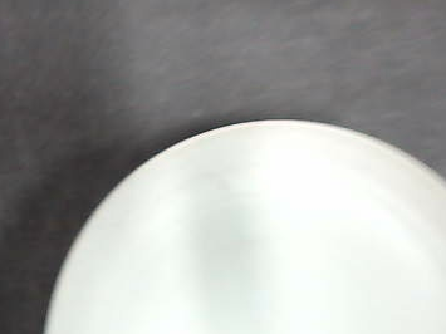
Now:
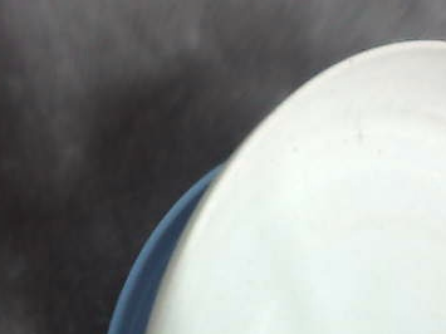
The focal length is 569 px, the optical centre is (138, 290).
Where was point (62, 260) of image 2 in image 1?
out of view
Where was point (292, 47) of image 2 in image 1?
out of view
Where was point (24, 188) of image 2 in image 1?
out of view
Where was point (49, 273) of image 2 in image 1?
out of view
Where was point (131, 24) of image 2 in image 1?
out of view
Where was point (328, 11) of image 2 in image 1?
out of view
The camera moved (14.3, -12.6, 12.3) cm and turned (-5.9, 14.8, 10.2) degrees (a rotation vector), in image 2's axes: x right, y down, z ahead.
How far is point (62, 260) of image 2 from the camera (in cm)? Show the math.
Same point in image 1: out of view, so can't triangulate
Depth ≈ 19.3 cm
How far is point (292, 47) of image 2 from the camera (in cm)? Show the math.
Same point in image 1: out of view, so can't triangulate
Depth ≈ 23.9 cm
